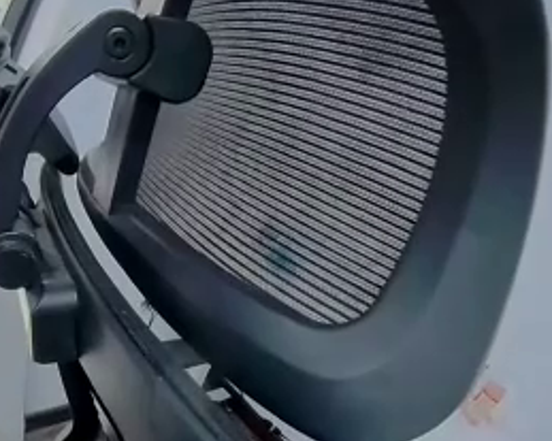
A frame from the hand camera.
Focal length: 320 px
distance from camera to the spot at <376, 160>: 10.7 centimetres
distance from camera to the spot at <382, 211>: 10.3 centimetres
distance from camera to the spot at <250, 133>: 12.5 centimetres
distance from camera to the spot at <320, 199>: 11.1 centimetres
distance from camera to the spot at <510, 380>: 72.9 centimetres
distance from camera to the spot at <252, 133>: 12.4 centimetres
